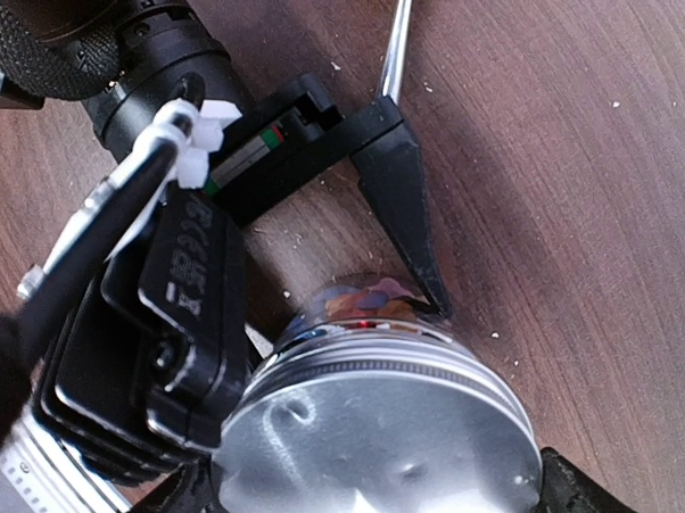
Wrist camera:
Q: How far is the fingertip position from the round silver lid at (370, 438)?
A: 21 mm
